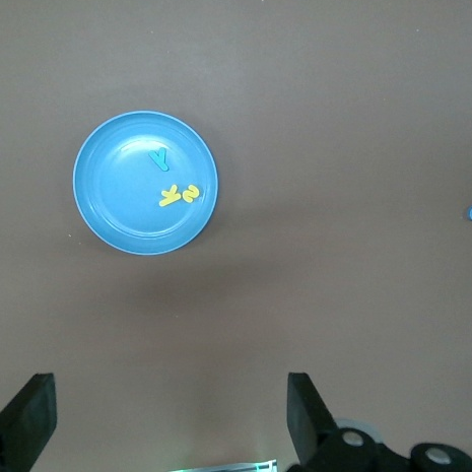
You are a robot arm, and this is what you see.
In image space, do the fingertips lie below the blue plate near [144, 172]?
yes
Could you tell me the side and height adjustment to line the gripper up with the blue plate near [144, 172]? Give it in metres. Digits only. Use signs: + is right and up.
[-0.065, 0.113]
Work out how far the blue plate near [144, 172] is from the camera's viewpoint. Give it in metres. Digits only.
0.551
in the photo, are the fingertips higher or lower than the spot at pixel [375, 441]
higher
